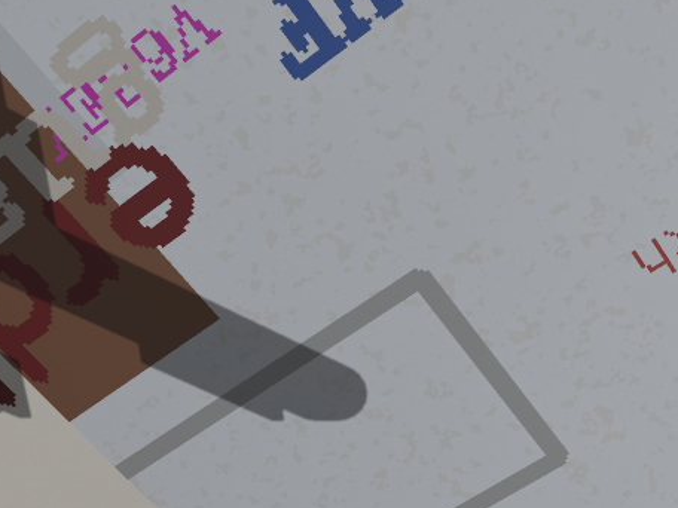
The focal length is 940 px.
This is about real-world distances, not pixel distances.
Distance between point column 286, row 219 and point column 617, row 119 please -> ~4.9 centimetres
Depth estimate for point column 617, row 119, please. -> It's roughly 13.1 centimetres from the lens.
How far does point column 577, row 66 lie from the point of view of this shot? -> The camera is 12.9 centimetres from point column 577, row 66.
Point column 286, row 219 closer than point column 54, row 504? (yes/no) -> yes
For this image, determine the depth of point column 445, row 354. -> About 14.6 centimetres from the camera.
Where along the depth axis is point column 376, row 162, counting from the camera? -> 13.5 centimetres, roughly.
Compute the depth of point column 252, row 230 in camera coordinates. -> About 14.0 centimetres from the camera.
